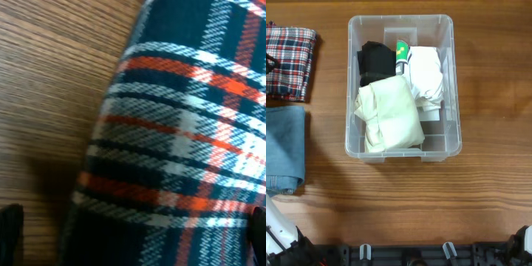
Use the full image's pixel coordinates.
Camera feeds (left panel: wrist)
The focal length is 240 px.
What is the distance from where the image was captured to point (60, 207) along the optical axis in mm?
109

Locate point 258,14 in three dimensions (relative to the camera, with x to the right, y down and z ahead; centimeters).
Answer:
(4.6, -4.3, 8.6)

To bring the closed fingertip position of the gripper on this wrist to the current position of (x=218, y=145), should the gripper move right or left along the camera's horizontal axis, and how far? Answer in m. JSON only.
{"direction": "right", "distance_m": 0.028}

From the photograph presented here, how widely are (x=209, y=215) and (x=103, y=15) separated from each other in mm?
100

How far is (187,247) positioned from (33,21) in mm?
106

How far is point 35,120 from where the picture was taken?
0.338 ft

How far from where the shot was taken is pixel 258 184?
0.093m

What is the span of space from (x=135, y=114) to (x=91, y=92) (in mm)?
44

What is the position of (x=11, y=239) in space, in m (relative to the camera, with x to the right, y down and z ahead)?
(-0.046, 0.040, 0.090)

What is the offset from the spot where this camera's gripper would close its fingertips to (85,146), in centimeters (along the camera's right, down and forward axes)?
(-2.3, -2.8, 1.8)

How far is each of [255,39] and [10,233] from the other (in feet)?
0.378

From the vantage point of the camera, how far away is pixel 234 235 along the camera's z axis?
8.7cm

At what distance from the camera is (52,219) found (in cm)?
10.7

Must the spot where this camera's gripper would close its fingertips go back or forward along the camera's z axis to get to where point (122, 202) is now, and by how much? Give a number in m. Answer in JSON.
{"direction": "back", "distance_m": 0.022}

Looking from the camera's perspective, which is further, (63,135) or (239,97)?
(63,135)

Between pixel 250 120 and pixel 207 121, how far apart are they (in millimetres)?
19

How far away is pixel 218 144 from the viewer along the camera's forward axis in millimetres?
79

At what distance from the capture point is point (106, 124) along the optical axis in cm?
8.2

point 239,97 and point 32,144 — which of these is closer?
point 239,97

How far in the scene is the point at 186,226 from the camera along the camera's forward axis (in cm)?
7.6

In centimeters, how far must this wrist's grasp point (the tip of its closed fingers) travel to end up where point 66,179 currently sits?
3.6

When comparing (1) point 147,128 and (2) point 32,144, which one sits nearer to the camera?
(1) point 147,128

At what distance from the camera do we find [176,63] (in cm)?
7.8

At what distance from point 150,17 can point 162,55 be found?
0.020 metres

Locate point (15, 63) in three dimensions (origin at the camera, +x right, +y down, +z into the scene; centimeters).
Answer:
(-4.9, -2.9, 10.0)
